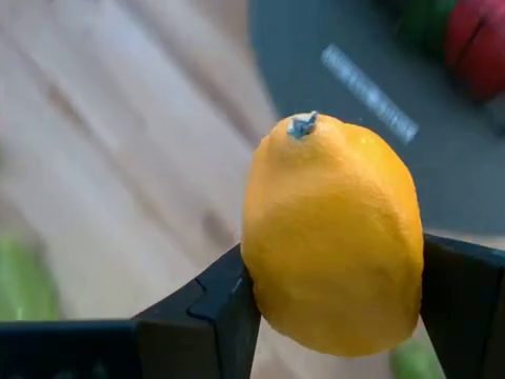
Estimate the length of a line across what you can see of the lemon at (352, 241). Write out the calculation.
Real size ≈ 4.5 cm
Edges: (241, 254), (423, 233)
Size in the image = √((423 - 241)² + (254 - 233)²) = 183 px
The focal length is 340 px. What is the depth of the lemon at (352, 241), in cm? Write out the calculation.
Distance from the camera = focal length × real size / size in the image = 340 × 4.5 / 183 = 8.4 cm
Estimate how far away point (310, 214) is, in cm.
7.8
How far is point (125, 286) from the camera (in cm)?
27.8
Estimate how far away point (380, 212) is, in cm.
7.7
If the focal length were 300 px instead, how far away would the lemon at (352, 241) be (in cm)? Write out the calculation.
Distance from the camera = focal length × real size / size in the image = 300 × 4.5 / 183 = 7.4 cm
